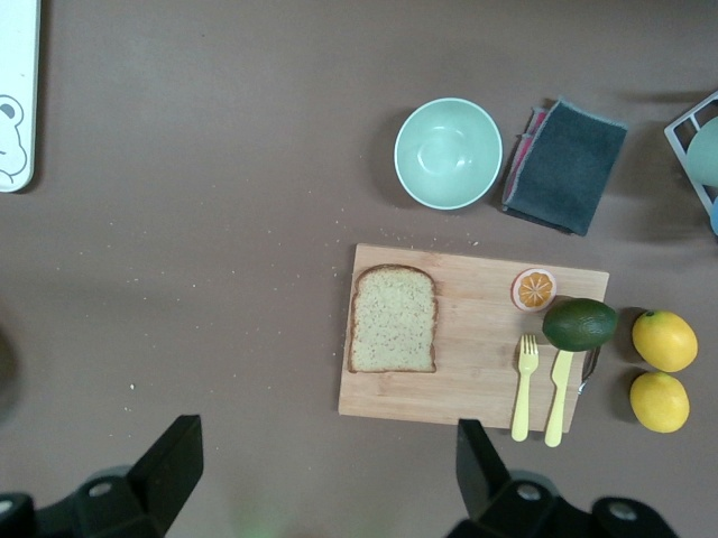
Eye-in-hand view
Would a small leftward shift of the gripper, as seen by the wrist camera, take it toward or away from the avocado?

Away from.

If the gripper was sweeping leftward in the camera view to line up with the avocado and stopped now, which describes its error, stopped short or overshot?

Overshot.

